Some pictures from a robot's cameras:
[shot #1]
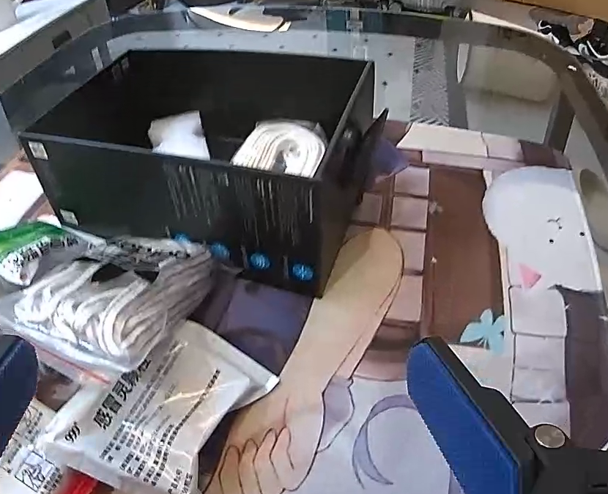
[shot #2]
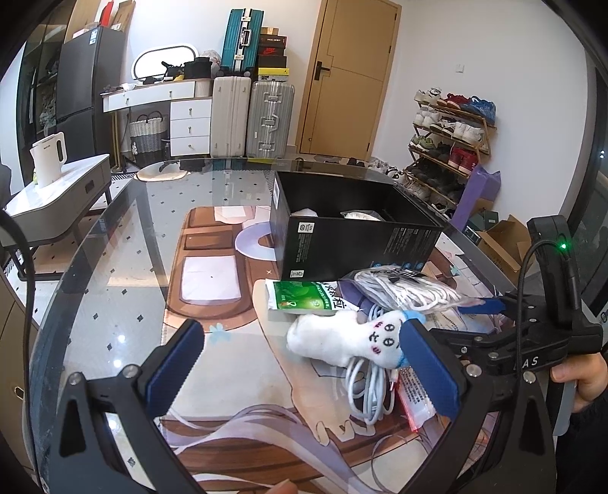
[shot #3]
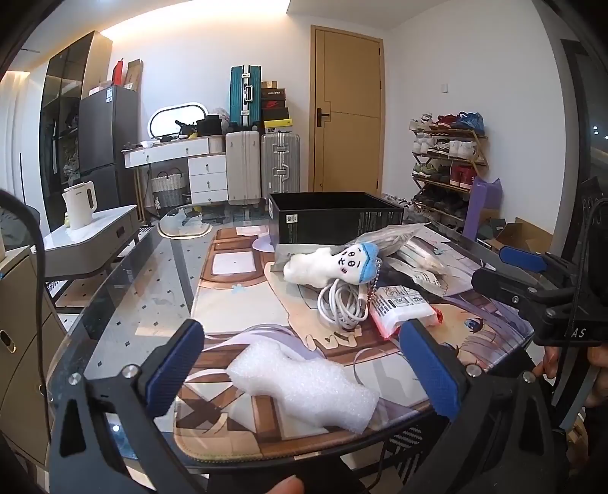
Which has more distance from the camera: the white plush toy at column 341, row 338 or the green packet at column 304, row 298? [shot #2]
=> the green packet
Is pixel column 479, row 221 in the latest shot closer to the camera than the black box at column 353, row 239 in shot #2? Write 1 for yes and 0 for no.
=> 0
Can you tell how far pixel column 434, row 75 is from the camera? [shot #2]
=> about 143.1 centimeters
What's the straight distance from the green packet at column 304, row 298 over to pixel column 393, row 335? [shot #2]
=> about 7.1 centimeters
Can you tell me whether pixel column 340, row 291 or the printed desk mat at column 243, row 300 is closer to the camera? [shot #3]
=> pixel column 340, row 291
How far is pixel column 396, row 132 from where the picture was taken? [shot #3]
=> about 229.3 centimeters
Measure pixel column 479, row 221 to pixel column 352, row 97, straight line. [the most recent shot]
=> about 198.0 centimeters
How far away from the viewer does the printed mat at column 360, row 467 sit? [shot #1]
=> about 16.7 centimeters
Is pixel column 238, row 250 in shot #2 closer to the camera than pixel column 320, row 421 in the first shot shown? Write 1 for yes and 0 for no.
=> 0
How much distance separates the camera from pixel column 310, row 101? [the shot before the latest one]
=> about 206.6 centimeters
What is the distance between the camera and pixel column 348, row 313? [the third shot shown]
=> about 18.3 centimeters
